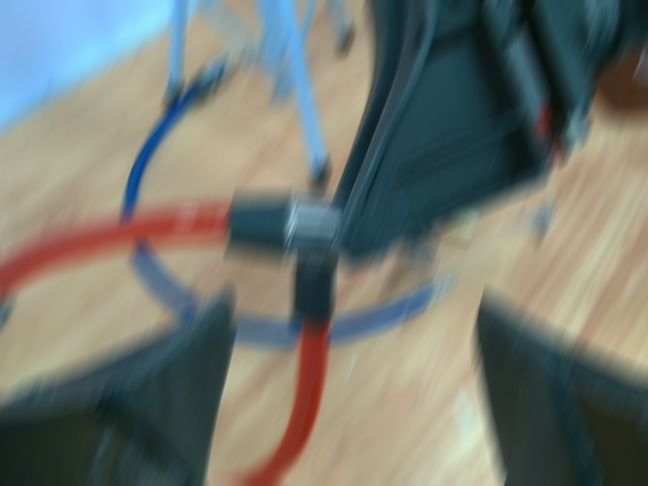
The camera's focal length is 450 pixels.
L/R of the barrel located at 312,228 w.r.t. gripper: left
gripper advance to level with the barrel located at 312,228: 29 mm
